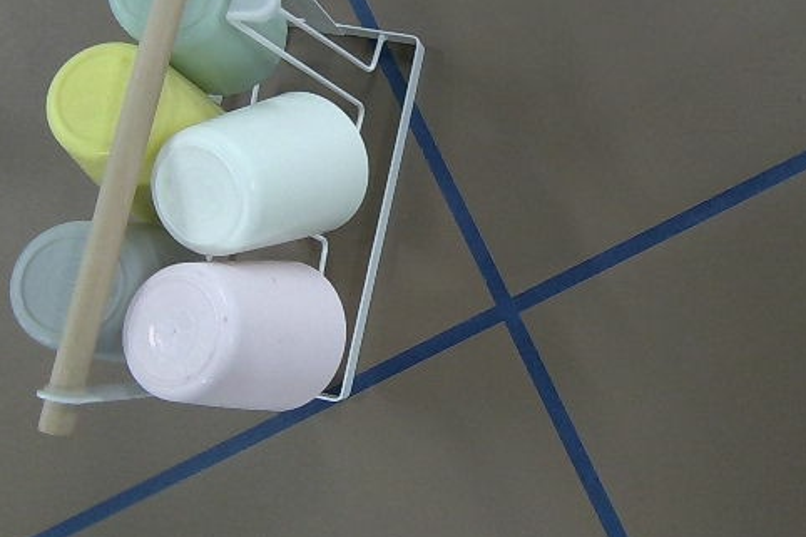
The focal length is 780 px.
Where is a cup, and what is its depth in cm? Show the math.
Pixel: (246, 333)
Opposite edges: (124, 336), (345, 336)
Apparent size = 345 - 124 = 221 px
Physical size ≈ 10.0 cm
Distance from the camera = focal length * physical size / apparent size = 780 * 10.0 / 221 = 35.3 cm
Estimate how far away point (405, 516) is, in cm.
45.2
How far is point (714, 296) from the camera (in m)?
0.440
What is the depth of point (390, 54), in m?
0.498
